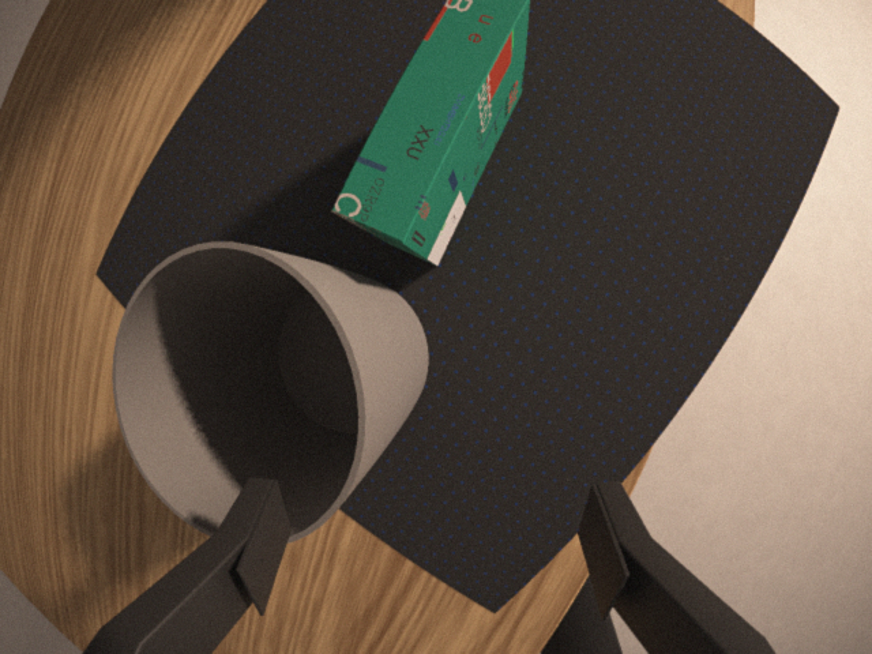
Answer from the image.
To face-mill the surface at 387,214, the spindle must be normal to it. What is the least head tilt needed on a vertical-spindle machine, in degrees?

0 deg.

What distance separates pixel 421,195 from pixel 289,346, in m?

0.16 m.

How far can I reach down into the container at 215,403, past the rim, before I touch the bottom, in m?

0.15 m.

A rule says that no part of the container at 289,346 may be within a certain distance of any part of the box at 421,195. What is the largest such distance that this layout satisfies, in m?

0.02 m.

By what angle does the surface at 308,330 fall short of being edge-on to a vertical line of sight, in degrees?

90 deg.

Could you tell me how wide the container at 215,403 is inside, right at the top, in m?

0.11 m.

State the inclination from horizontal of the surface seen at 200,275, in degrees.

90 deg.

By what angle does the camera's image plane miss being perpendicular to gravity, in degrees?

8 deg.

